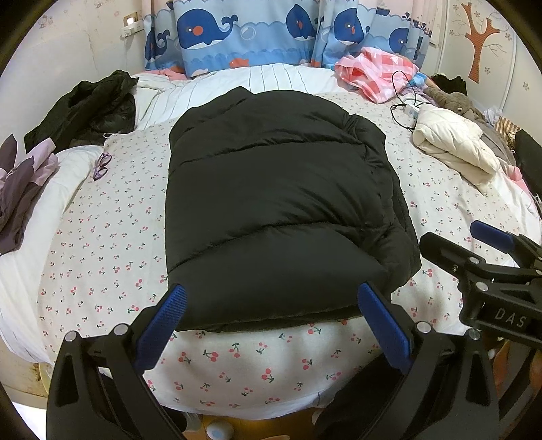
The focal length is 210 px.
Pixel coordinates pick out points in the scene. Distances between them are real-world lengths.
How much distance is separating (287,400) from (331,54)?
1.18 m

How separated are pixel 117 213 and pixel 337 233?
423mm

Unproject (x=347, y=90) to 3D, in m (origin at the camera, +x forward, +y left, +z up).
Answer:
(0.659, -0.305, 0.546)

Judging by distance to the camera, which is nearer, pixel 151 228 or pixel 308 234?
pixel 308 234

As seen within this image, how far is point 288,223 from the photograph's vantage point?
148 mm

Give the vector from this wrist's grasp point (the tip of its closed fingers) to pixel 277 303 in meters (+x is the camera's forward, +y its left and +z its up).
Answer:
(0.006, -0.004, -0.018)

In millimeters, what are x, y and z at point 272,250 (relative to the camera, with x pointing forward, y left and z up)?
(139, -1, -16)

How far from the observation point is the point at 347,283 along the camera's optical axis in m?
0.14

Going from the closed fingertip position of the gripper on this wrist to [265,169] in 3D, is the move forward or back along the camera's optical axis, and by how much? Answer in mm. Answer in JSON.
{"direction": "forward", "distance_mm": 41}

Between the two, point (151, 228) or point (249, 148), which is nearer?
point (249, 148)

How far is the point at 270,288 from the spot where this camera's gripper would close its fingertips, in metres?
0.008

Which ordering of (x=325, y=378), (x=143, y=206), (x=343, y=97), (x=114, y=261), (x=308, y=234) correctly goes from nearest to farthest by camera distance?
(x=308, y=234) < (x=325, y=378) < (x=114, y=261) < (x=143, y=206) < (x=343, y=97)

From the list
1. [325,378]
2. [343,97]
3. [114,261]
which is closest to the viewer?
[325,378]

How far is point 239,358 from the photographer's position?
7.77 inches

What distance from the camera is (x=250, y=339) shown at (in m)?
0.21

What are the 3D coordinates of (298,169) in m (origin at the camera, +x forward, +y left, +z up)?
(0.168, -0.023, 0.048)

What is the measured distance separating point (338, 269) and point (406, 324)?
0.07 meters

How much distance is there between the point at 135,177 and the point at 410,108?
963 millimetres

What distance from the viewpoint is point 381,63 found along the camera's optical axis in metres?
0.65

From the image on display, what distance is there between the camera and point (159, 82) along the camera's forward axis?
67.5 cm

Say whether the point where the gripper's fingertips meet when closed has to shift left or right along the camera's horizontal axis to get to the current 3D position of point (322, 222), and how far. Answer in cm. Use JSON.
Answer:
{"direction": "right", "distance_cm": 4.0}

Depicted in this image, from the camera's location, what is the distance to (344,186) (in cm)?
16.6

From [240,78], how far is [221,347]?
91.2cm

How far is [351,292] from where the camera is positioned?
137 mm

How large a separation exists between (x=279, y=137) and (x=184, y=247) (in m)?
0.14

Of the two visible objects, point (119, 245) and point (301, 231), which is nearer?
point (301, 231)

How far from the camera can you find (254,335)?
0.21 meters
